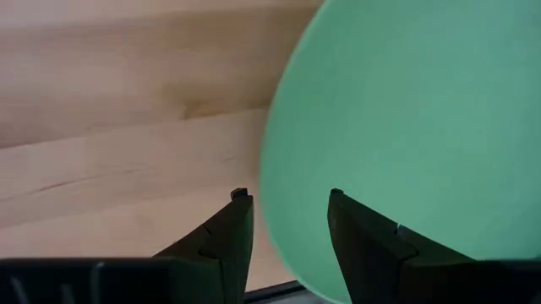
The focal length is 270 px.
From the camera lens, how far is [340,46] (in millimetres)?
144

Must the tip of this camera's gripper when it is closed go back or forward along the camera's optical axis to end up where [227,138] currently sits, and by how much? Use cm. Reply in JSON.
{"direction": "forward", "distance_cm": 4.8}

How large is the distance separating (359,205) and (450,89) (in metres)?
0.130

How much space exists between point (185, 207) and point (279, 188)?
0.061 meters

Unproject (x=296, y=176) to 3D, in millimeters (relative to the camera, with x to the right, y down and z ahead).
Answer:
(18, 14, 176)

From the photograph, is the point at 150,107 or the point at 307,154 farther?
the point at 307,154

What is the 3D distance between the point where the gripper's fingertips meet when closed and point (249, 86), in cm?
6.9

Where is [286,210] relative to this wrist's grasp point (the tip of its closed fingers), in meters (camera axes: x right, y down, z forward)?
(0.002, 0.019, 0.074)

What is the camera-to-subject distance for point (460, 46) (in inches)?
6.24

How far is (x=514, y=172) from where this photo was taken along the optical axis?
0.678 feet

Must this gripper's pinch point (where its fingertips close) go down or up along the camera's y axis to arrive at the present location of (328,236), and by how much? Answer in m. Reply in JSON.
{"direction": "down", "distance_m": 0.042}

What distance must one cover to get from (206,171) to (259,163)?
0.033m

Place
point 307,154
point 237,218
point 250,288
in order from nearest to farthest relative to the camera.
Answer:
point 237,218 < point 307,154 < point 250,288

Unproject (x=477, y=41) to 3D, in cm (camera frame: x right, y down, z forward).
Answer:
(12.2, -6.6, 15.8)

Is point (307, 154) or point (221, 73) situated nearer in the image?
point (221, 73)

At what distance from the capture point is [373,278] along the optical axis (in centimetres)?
7.2

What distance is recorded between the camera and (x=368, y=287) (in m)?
0.075

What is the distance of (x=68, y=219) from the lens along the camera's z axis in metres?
0.161

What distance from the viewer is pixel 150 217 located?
0.562 ft

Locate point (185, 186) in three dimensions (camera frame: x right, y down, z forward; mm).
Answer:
(-50, 19, 166)

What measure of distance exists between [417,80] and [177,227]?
17.7cm

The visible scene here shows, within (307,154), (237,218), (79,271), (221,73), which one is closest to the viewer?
(79,271)

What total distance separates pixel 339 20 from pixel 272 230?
13.1 centimetres

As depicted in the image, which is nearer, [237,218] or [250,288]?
[237,218]

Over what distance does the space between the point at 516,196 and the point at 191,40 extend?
0.265 m

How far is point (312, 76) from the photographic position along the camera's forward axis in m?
0.149

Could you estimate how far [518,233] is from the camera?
0.742 ft
